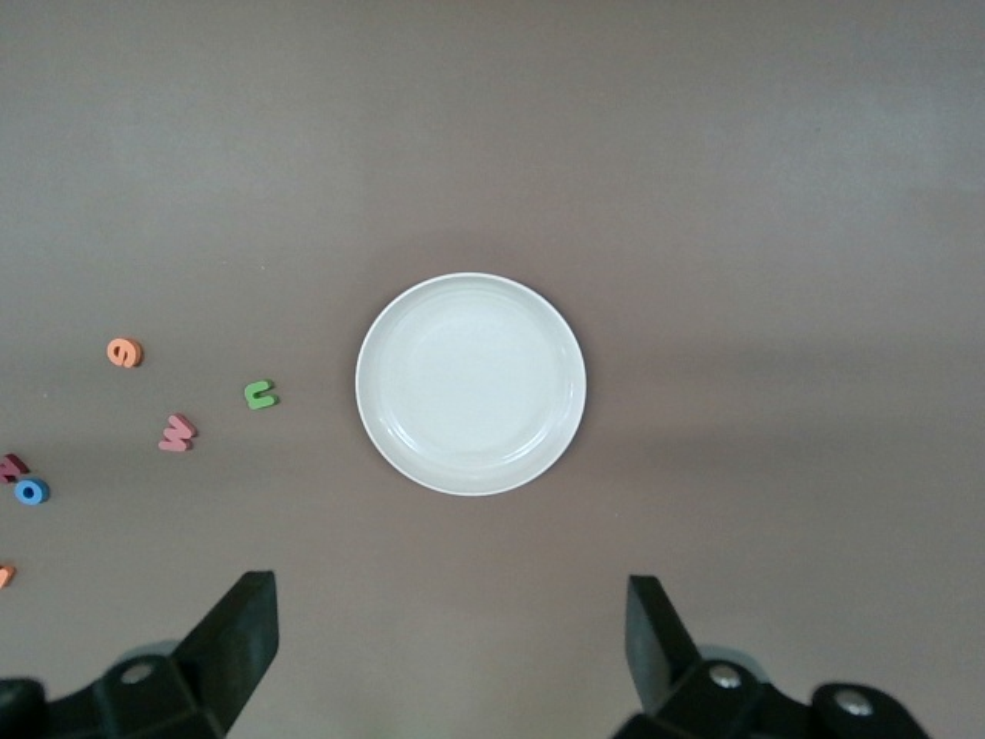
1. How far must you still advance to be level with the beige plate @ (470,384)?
370mm
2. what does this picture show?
a round white plate sits on a plain grayish-brown surface with a few small colorful letter shapes to its left and two black gripper fingers at the bottom.
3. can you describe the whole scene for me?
it's a top-down view of a mostly bare grayish-brown surface with an empty white plate near the middle. several small letter-shaped pieces in orange, green, pink, dark red and blue are scattered on the left, some cut off by the edge. two black gripper fingers reach in from the bottom corners, and the right side is empty.
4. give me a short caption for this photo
empty white plate and scattered colorful letters
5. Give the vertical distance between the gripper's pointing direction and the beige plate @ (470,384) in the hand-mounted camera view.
Up: 6mm
